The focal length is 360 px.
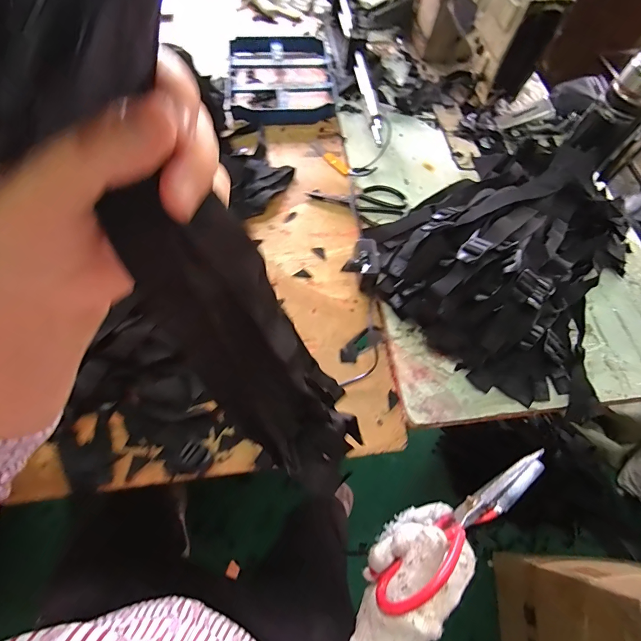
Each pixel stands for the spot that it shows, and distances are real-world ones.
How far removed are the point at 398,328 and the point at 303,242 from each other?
22.4 centimetres

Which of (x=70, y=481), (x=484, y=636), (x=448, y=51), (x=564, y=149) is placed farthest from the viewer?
(x=484, y=636)

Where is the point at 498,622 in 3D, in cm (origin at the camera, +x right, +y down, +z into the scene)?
(49.1, 83.5, 99.1)

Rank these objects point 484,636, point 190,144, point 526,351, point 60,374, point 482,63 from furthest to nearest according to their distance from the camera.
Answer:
point 484,636 → point 482,63 → point 526,351 → point 60,374 → point 190,144

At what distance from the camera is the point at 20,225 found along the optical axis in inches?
5.15

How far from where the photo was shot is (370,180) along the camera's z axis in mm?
677

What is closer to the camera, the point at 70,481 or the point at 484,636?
the point at 70,481

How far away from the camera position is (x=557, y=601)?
0.771 metres

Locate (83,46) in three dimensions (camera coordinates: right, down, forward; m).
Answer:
(-0.058, -0.067, 0.088)

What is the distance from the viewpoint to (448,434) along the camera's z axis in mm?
1207

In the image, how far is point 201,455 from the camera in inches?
18.34

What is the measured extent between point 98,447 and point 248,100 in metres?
0.721

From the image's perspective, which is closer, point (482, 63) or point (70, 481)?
point (70, 481)

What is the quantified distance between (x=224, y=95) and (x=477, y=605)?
4.866ft

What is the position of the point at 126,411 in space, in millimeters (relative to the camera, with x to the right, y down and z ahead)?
(-264, 124, 488)

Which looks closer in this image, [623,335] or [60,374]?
[60,374]

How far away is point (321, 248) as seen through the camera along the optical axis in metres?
0.619

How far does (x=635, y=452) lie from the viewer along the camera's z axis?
1109 mm

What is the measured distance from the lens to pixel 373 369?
0.519 m

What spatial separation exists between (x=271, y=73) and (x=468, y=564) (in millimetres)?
979

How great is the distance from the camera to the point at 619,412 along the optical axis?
108.8 centimetres

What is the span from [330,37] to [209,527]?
4.534 ft

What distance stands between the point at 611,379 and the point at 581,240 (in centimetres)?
21.8
